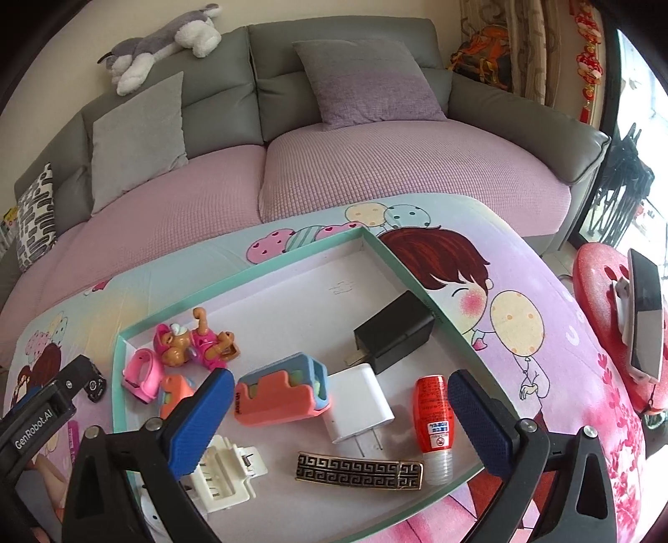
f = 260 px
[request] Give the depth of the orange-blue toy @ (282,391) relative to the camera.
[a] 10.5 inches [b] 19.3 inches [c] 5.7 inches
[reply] [c]
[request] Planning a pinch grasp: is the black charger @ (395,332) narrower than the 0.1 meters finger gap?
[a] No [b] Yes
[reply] [b]
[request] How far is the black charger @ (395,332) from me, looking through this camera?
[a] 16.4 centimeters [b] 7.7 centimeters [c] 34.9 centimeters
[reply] [a]
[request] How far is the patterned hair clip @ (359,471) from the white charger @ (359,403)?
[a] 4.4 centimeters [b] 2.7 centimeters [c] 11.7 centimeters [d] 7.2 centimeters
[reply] [a]
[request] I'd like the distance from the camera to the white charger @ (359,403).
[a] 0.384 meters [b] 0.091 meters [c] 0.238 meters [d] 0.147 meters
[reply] [d]
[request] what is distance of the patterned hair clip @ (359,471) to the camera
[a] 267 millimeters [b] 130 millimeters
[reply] [b]
